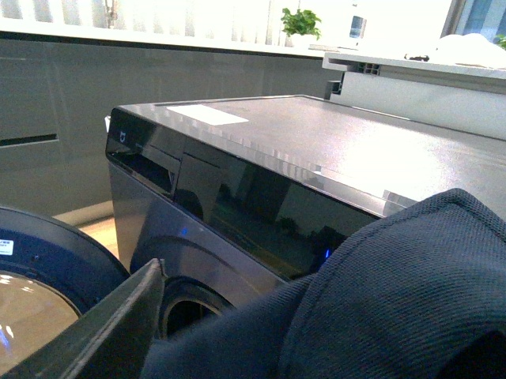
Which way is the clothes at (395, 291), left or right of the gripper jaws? right
